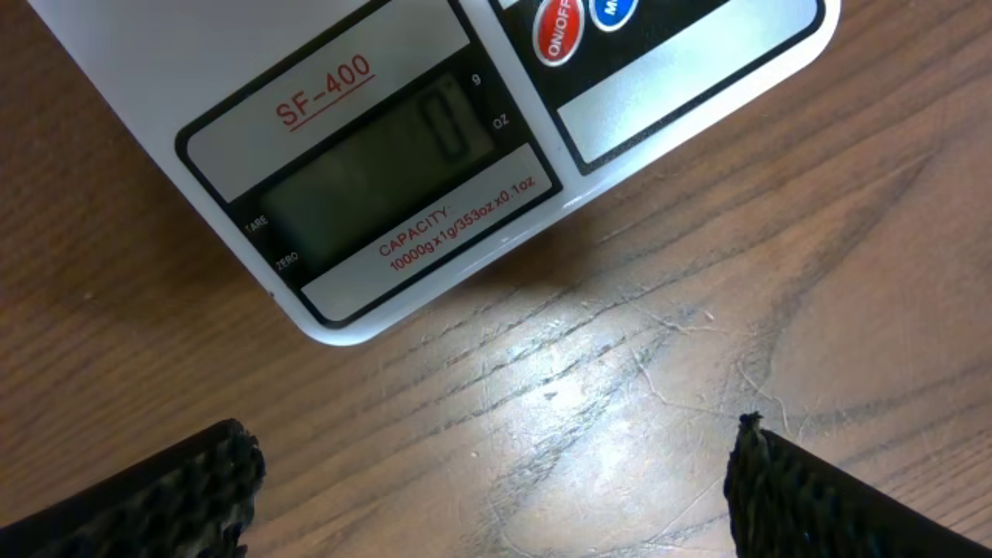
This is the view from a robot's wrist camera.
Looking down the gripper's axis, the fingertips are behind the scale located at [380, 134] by 4 cm.
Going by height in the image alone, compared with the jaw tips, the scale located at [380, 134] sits higher.
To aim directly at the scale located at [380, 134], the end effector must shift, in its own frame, up.
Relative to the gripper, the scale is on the left.
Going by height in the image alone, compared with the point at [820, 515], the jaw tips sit higher.
